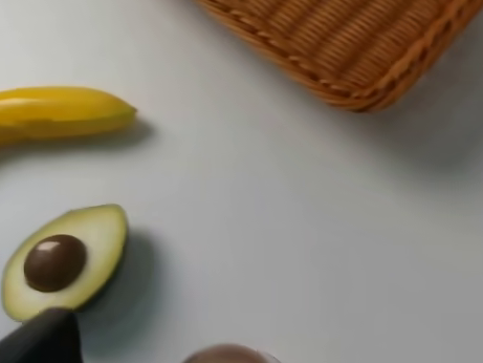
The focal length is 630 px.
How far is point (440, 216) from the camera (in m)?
0.443
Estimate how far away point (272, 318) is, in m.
0.422
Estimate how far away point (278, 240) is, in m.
0.440
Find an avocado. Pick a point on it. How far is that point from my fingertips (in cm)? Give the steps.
Where the fingertips would meet: pixel (329, 328), depth ~ 12.0 cm
Avocado: pixel (61, 267), depth ~ 38.6 cm
Forward = object depth - fingertip depth = 38.6 - 12.0 = 26.6 cm
Right of the fingertips ~ -15.3 cm
Down from the fingertips ~ 3.0 cm
Total distance = sqrt(forward**2 + right**2 + down**2) = sqrt(26.6**2 + (-15.3)**2 + 3.0**2) = 30.8 cm
